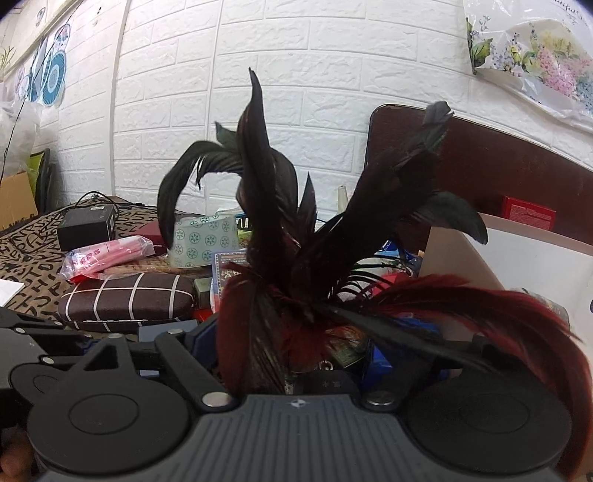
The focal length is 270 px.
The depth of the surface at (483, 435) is 3.4 centimeters.
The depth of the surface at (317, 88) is 38.3 centimeters.
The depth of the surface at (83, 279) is 19.1 centimeters.
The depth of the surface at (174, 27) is 38.5 centimeters.
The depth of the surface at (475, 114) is 32.2 centimeters.
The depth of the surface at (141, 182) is 52.2 centimeters.
